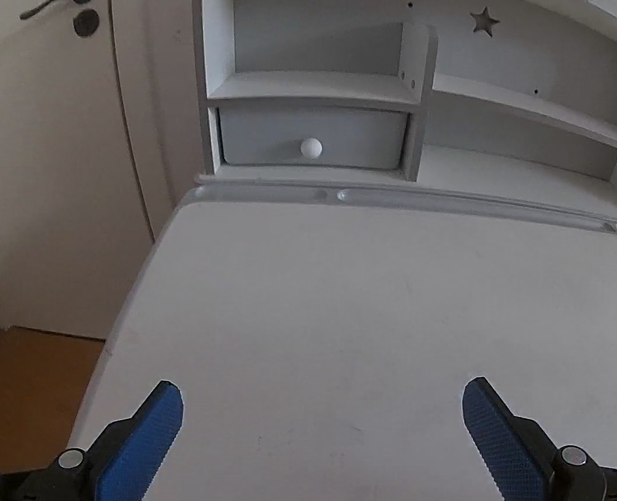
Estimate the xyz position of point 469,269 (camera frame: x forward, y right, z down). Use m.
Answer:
(0.318, 0.153, 0.016)

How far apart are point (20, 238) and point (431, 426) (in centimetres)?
102.6

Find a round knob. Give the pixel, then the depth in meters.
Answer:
[310,147], 0.427 meters

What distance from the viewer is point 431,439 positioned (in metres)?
0.19

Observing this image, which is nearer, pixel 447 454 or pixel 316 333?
pixel 447 454

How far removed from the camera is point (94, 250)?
2.507ft

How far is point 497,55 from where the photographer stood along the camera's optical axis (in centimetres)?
44.8

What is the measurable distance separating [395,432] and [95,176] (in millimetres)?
719

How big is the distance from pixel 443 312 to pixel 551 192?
1.178ft

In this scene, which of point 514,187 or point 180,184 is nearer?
point 514,187

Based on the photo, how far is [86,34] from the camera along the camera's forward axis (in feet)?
1.51

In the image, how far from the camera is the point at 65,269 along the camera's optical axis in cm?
80.5

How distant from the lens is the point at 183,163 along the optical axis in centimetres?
62.8

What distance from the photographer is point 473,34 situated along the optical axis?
17.11 inches

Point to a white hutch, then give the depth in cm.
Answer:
(435, 97), 37.5 cm

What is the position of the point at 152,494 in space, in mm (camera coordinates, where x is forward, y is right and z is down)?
(159, -93, 139)

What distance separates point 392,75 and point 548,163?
1.097ft

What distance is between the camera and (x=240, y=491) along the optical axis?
16.6 centimetres
